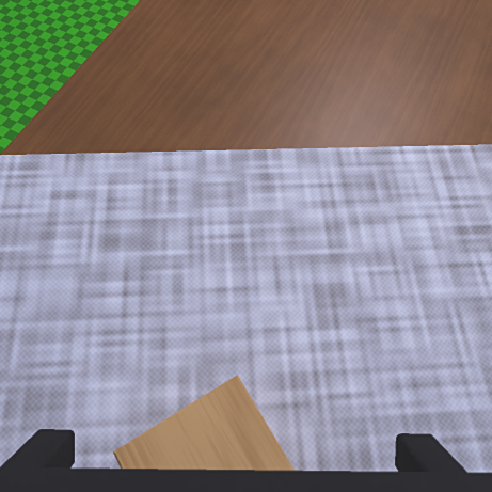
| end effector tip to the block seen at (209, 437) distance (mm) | 14 |
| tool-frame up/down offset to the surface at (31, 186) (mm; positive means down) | -99 |
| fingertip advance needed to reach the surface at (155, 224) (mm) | 106 |
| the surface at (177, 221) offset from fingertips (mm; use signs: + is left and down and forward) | [33, -79, 107] |
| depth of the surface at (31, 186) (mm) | 261 |
